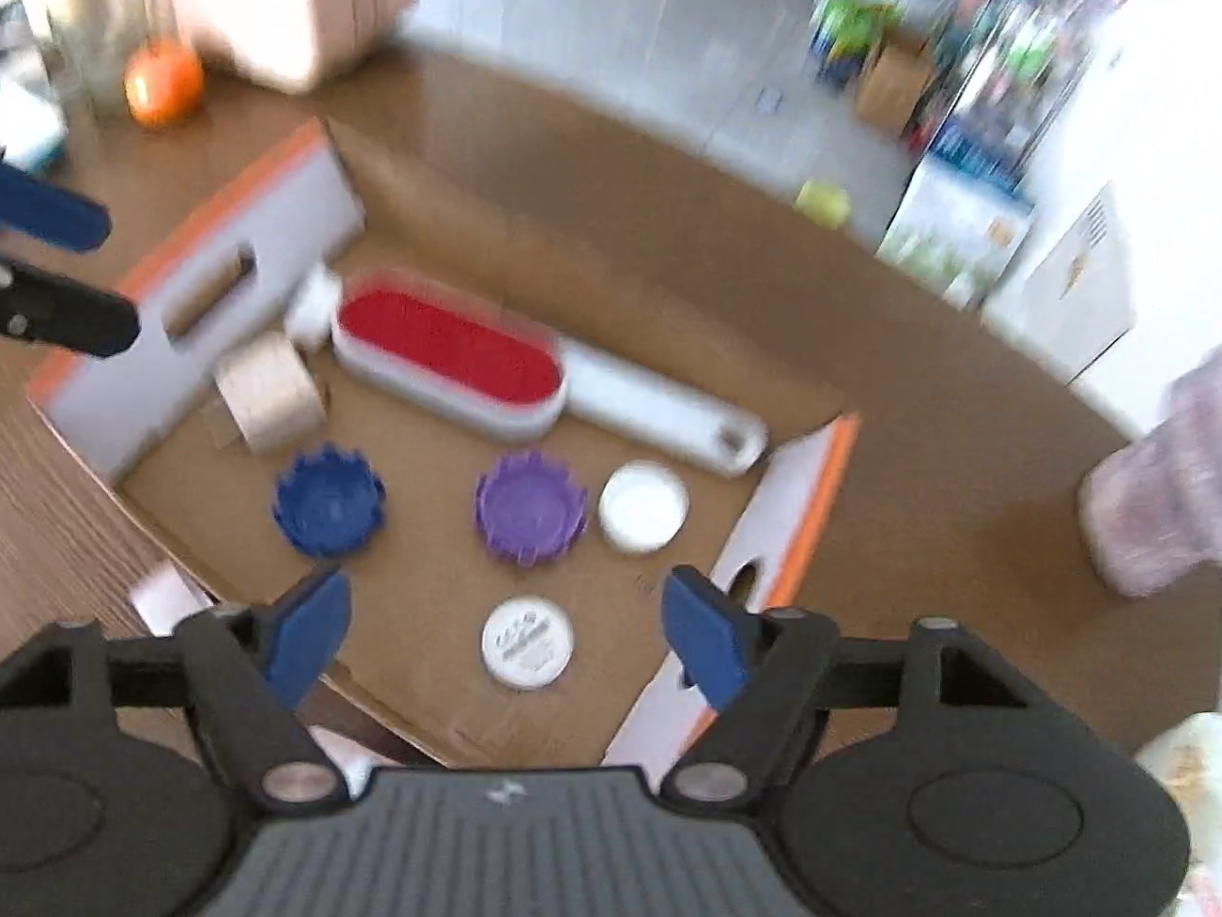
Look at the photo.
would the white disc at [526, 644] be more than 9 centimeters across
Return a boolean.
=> false
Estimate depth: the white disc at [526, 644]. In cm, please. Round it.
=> about 31 centimeters
